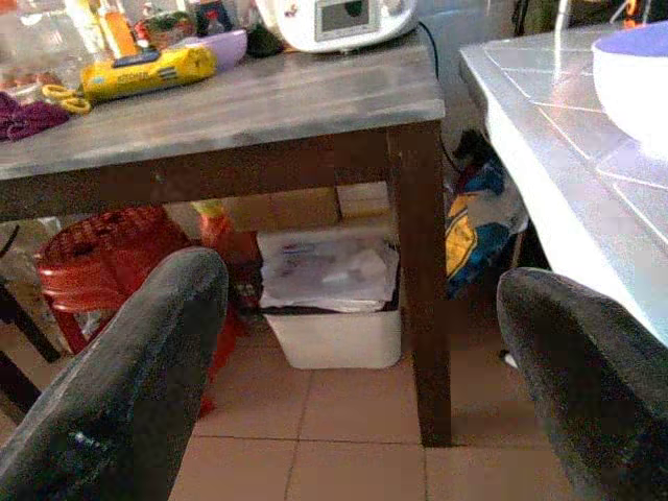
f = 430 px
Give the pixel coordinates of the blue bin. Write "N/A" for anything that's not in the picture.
N/A
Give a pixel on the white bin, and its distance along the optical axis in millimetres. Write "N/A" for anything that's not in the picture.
[334, 317], 926 mm
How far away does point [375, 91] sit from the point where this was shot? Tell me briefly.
I'd estimate 516 mm.
